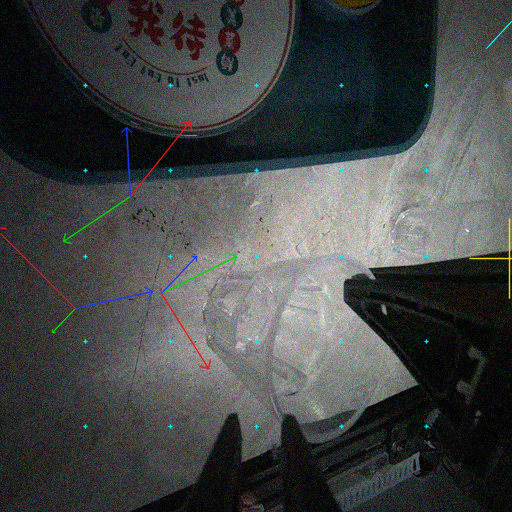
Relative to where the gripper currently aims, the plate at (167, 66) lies 6.8cm left and 11.5cm up.
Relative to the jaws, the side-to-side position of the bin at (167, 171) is 6.0cm left.
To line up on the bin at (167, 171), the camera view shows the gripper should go up.
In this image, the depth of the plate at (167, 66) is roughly 22.1cm.
